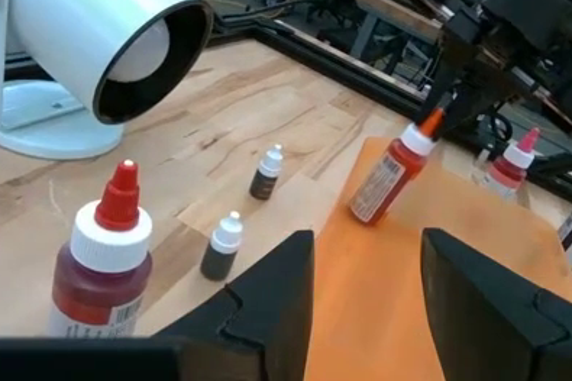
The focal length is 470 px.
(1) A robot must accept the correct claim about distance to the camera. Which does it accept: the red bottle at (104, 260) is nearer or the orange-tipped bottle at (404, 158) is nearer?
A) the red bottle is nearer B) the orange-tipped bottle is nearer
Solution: A) the red bottle is nearer
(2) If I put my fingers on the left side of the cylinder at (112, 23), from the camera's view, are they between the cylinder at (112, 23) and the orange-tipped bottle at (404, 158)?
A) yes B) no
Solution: B) no
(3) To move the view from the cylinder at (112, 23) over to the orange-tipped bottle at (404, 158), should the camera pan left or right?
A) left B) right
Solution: B) right
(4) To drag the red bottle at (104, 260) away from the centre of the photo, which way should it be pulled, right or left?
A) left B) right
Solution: A) left
